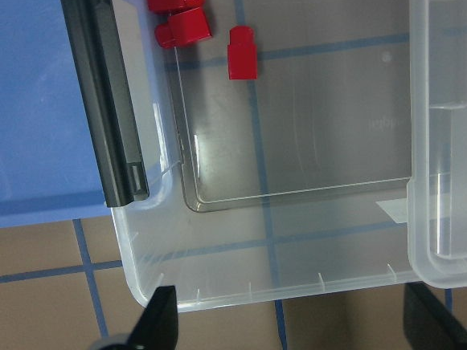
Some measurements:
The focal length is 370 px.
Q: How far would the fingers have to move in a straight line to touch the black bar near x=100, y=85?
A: 19.8 centimetres
